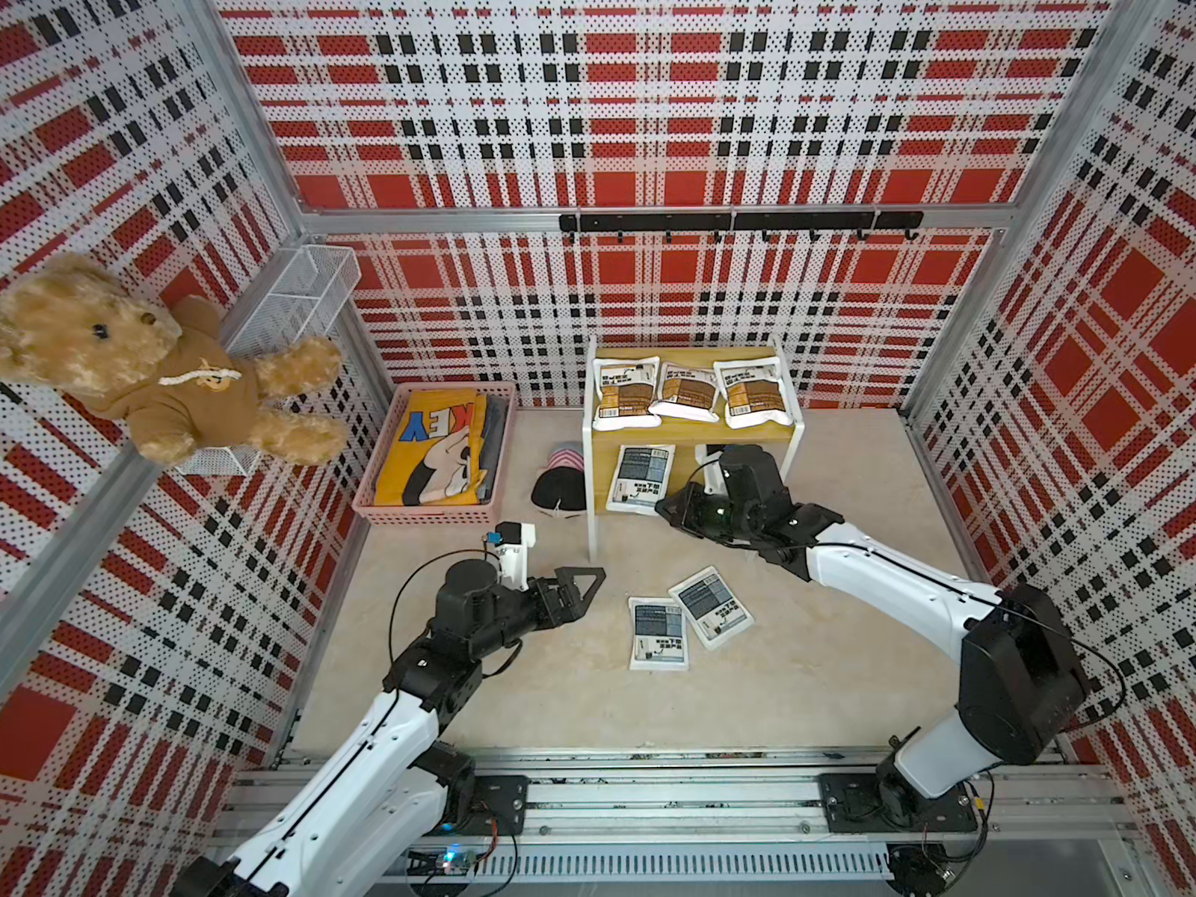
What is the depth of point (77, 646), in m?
0.558
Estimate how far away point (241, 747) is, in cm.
78.8
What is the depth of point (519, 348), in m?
1.177
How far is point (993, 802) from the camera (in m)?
0.700
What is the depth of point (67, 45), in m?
0.555
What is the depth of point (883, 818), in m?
0.723
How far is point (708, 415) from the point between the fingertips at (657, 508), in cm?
17.8
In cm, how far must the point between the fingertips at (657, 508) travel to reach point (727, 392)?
20.6
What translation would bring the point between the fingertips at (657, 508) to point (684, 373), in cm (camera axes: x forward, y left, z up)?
-5.1, -3.7, 20.0
